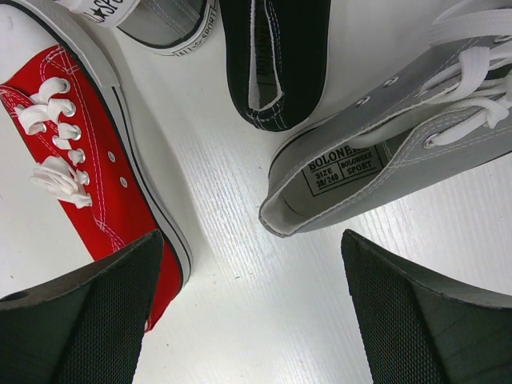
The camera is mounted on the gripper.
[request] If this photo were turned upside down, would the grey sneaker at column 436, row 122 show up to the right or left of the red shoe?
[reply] Left
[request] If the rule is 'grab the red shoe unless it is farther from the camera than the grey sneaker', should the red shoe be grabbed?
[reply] No
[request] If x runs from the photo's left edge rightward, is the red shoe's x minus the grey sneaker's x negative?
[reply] Yes
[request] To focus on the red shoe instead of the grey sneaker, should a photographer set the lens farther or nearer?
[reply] Farther
